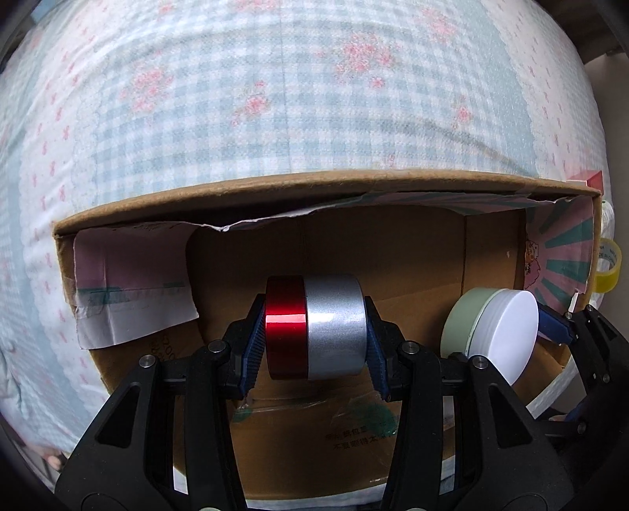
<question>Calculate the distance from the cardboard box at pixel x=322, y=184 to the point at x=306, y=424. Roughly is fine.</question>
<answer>My estimate is 17 cm.</answer>
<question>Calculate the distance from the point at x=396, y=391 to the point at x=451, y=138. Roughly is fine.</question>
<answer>My estimate is 18 cm.</answer>
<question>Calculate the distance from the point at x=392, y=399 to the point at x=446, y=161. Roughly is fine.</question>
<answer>My estimate is 17 cm.</answer>
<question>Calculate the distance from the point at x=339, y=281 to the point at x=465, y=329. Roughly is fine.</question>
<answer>My estimate is 9 cm.</answer>
